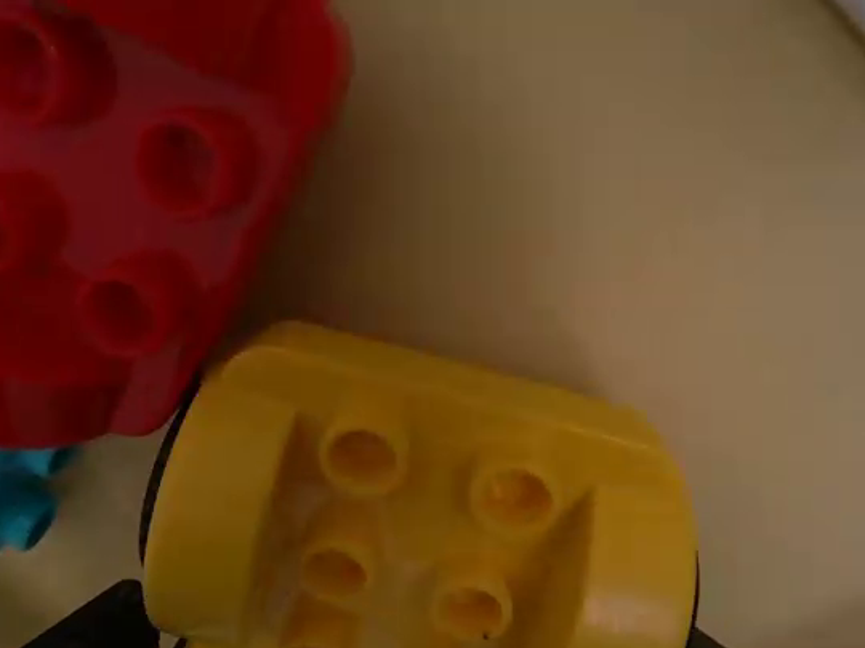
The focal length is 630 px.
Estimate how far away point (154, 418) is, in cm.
7.3
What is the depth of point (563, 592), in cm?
6.5
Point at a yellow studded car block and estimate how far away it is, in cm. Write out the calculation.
Pixel: (422, 560)
Opposite edges: (148, 546), (694, 546)
Size in the image = 694 − 148 = 546 px
Real size ≈ 5.7 cm
Depth = focal length × real size ÷ size in the image = 630 × 5.7 ÷ 546 = 6.6 cm
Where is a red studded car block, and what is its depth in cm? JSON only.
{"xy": [69, 175], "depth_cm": 6.3}
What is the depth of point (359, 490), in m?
0.065
